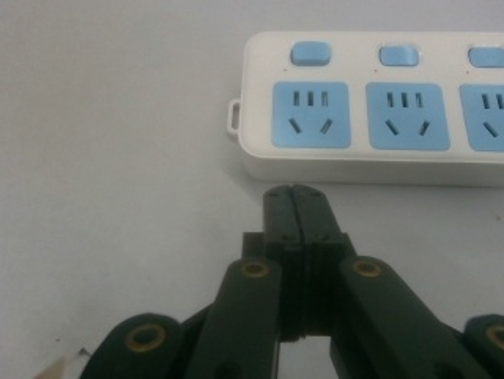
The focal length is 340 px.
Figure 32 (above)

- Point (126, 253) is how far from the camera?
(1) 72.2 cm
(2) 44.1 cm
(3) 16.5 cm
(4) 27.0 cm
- 3
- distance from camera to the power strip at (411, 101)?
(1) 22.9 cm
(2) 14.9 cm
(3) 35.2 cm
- 2
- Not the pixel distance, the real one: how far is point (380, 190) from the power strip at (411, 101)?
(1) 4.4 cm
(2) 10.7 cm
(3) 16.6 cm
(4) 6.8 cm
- 1
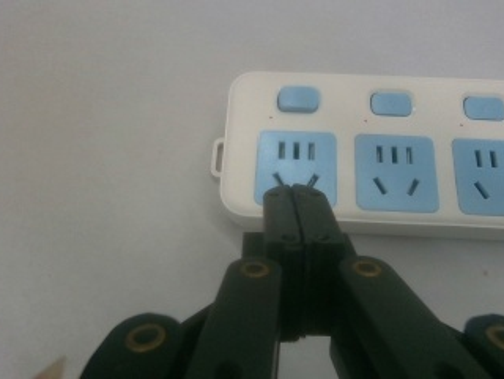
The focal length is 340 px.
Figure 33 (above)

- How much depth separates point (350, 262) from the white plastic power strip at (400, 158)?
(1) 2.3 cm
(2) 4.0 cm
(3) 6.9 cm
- 3
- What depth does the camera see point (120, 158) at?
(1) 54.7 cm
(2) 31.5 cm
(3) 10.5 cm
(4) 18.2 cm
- 4
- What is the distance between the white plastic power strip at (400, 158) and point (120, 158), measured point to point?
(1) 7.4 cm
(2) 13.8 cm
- 2
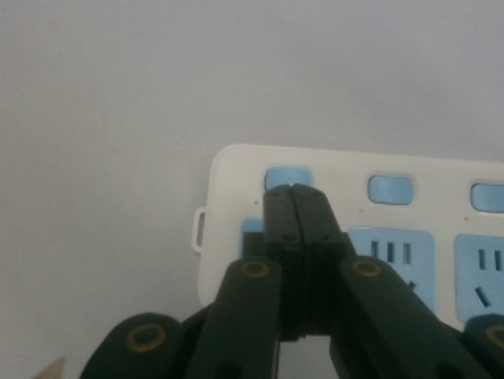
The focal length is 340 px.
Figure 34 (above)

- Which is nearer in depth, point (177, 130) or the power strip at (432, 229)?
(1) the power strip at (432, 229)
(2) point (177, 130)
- 1
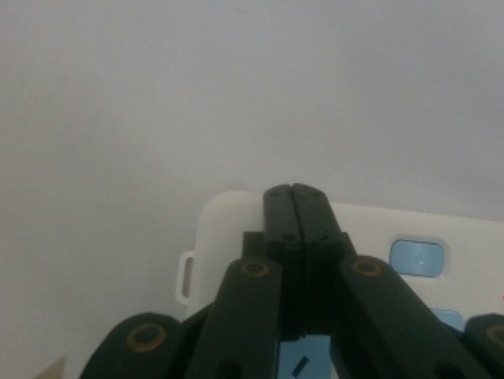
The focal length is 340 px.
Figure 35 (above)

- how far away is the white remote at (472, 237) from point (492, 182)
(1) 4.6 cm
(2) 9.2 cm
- 1
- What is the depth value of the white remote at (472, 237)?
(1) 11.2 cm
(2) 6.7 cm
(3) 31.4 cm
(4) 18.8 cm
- 1
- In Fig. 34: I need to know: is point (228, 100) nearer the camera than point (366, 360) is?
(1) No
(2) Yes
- 1
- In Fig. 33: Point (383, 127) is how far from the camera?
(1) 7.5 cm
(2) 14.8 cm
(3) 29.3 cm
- 2
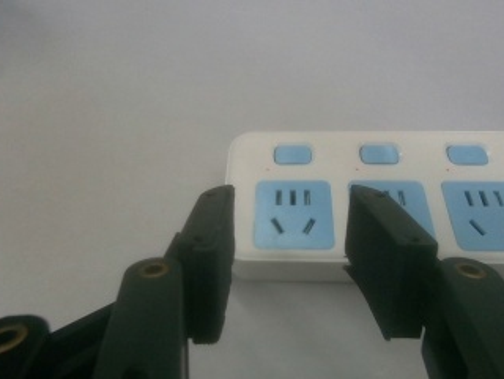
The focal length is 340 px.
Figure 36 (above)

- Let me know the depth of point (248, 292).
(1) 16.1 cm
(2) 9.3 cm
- 1
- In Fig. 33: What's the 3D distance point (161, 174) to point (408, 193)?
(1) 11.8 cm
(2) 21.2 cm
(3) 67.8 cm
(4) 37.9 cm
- 1
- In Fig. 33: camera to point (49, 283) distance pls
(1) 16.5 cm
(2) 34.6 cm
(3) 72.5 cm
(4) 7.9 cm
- 1
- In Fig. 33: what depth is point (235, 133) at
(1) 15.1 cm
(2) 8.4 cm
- 1
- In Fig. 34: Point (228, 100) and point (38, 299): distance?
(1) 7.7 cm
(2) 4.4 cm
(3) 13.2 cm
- 3
